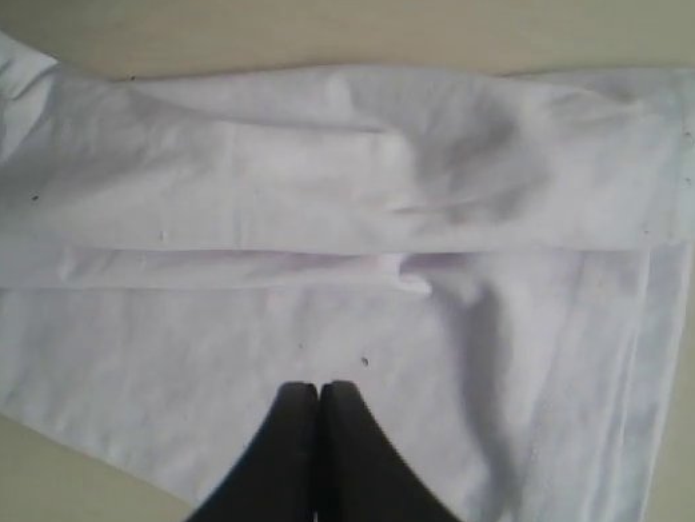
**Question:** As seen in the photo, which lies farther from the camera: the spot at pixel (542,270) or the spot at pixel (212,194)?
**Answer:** spot at pixel (212,194)

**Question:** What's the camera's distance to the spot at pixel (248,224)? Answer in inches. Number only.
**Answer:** 11

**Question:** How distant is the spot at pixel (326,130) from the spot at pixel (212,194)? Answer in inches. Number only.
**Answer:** 2

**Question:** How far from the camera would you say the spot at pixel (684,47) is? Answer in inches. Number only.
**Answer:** 10

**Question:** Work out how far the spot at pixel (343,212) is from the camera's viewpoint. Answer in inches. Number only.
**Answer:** 11

